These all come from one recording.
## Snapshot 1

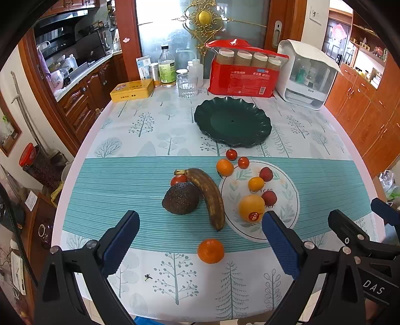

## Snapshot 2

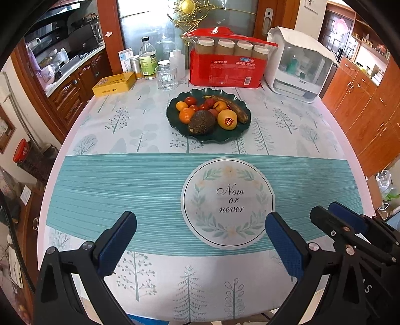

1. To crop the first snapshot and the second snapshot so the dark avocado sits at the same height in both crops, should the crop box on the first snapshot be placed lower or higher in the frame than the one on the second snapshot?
Lower.
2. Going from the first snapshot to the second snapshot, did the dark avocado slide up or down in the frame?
Up.
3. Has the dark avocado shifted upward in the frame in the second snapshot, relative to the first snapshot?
Yes.
